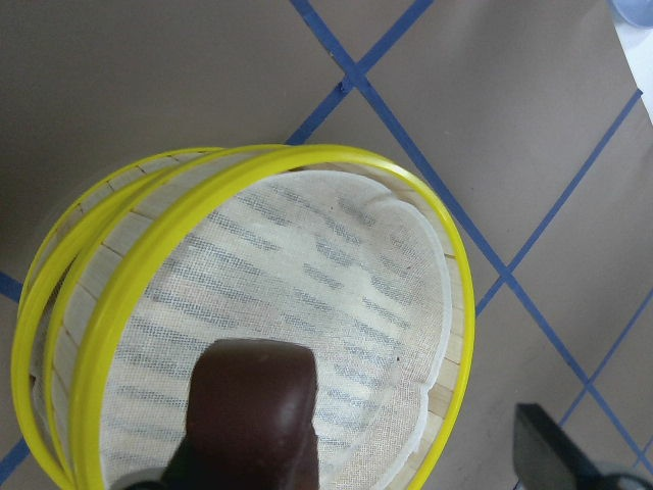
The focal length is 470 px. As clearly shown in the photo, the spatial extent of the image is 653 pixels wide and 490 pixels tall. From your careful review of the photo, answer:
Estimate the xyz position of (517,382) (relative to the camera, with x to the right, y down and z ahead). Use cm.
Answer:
(19.7, 14.6, 49.8)

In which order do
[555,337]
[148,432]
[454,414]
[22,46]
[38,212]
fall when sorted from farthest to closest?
[555,337]
[454,414]
[38,212]
[22,46]
[148,432]

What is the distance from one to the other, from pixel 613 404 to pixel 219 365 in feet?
2.174

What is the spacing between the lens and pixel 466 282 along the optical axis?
10.84 inches

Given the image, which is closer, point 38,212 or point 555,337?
point 38,212

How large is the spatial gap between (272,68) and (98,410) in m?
0.219

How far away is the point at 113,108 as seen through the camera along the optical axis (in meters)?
0.260

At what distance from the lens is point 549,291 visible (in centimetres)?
48.6

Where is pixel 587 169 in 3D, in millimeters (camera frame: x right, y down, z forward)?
(254, -73, 467)

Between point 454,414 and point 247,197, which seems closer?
point 247,197

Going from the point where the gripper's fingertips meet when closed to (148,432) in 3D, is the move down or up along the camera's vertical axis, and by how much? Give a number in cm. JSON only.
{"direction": "down", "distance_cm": 2.4}

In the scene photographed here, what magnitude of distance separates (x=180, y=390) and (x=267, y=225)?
85 mm

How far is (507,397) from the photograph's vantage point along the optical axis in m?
0.497

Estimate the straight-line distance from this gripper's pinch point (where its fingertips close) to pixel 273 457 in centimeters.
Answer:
6.7

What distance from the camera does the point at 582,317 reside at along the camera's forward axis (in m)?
0.526

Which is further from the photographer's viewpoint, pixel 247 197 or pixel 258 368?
pixel 247 197

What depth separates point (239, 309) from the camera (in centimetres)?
22.6

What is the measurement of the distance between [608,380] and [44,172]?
0.636 metres

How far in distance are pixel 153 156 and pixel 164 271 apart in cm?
9.8

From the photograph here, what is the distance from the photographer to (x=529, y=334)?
488 mm

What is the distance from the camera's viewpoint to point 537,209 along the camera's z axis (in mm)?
445

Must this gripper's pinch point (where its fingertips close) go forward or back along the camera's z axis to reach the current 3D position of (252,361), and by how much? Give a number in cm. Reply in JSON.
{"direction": "back", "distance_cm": 5.5}

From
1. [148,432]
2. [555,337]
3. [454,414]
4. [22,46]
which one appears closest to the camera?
[148,432]

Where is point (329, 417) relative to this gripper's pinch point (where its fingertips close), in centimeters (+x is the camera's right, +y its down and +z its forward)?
(-1.3, 4.2, 11.4)

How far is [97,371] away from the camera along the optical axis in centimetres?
15.8

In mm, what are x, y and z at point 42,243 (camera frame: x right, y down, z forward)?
(-159, 0, 259)

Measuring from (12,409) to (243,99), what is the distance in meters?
0.228
